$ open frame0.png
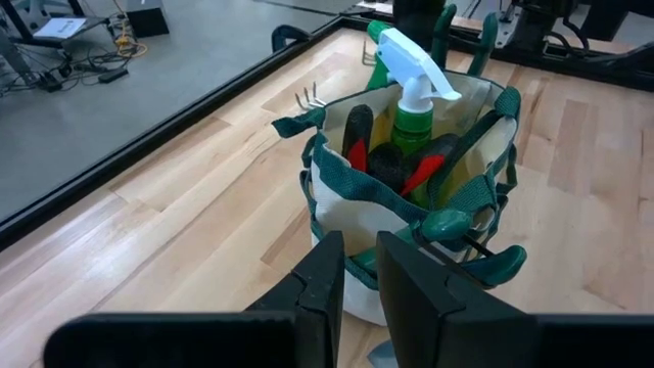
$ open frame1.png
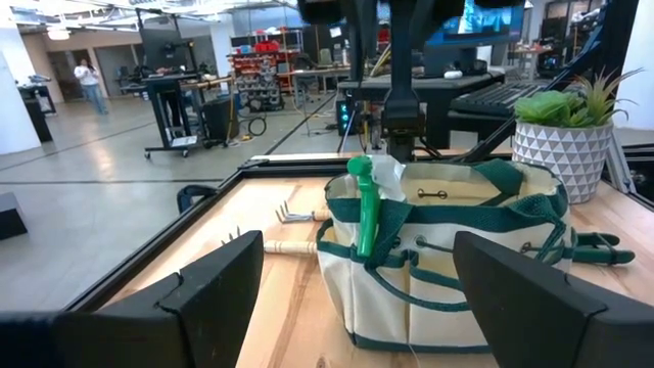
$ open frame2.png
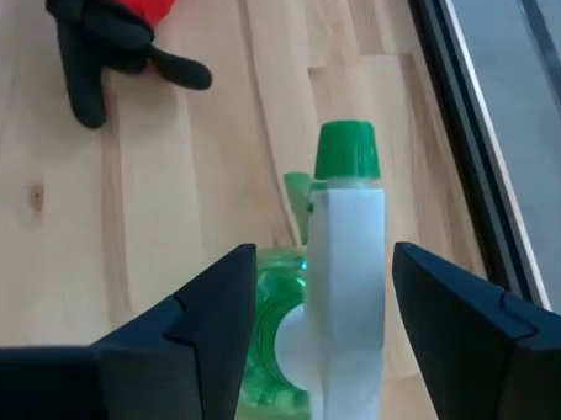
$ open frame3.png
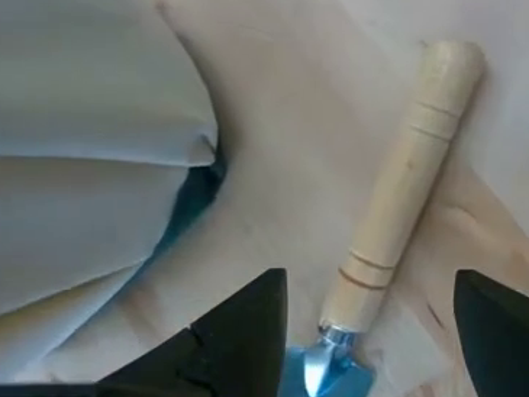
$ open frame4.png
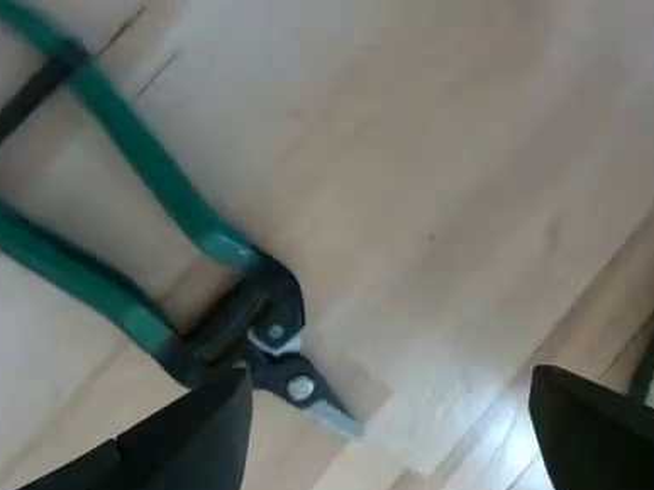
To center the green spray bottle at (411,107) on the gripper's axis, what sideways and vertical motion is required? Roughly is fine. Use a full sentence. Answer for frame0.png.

Centering the claw on the green spray bottle at (411,107) means moving it 0.04m to the right and 0.03m up.

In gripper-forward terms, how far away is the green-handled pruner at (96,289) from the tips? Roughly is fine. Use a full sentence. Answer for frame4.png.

In the gripper's forward direction, the gap from the tips to the green-handled pruner at (96,289) measures 0.04m.

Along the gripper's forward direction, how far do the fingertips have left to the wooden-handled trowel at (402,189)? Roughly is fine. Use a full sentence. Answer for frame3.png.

Along the gripper's pointing direction, the wooden-handled trowel at (402,189) lies ahead of the fingertips by 0.04m.

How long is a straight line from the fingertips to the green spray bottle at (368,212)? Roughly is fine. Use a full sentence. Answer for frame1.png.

The green spray bottle at (368,212) lies roughly 0.15m from the fingertips.

